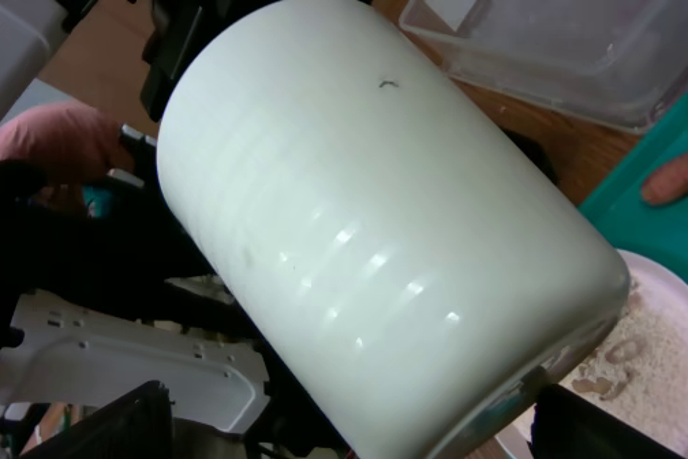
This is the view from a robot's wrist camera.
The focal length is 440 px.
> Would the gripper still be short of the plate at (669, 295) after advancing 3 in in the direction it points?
Yes.
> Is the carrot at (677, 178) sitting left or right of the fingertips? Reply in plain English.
Going by the photo, right.
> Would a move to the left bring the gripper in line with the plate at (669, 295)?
No.
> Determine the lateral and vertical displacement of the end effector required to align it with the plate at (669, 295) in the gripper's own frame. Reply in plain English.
It's 9.0 in to the right and 3.7 in down in the gripper's frame.
